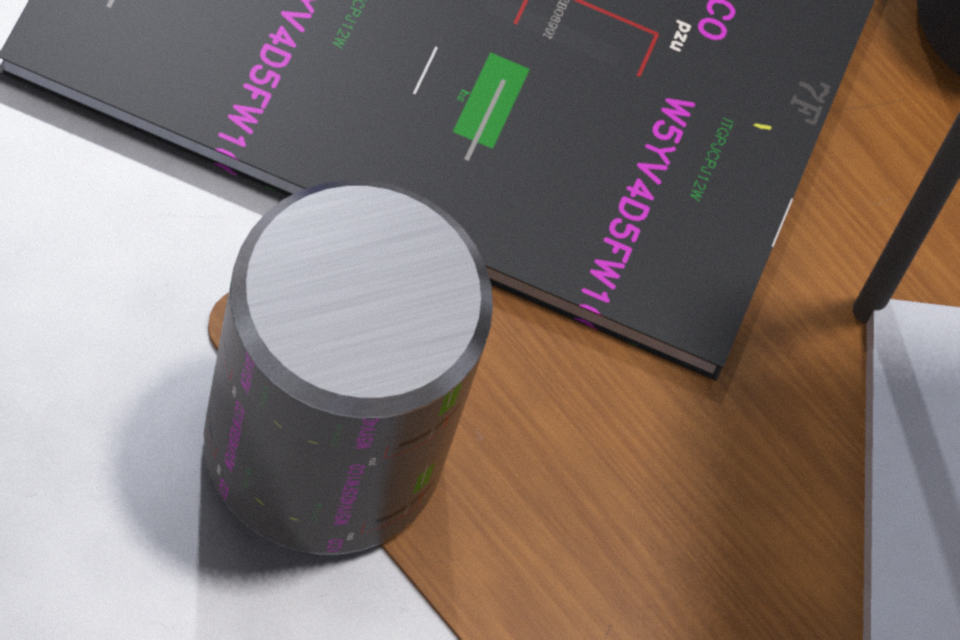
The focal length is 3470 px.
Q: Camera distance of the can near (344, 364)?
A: 95.9cm, roughly.
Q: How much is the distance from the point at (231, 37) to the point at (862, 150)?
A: Estimated: 21.0cm.
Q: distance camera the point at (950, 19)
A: About 113.8cm from the camera.
